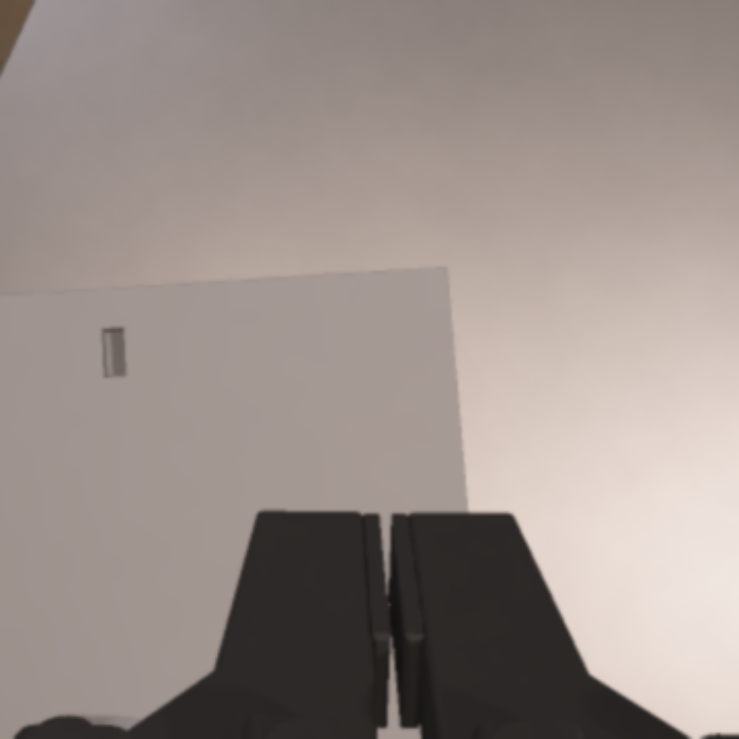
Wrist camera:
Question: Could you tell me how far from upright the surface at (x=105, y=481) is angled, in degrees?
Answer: 90 degrees

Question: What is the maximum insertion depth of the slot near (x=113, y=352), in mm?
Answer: 9 mm

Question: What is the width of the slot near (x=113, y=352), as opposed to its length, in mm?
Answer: 8 mm

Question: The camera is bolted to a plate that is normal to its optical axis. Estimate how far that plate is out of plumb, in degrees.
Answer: 81 degrees

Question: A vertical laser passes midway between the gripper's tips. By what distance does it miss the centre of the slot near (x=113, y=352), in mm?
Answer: 93 mm

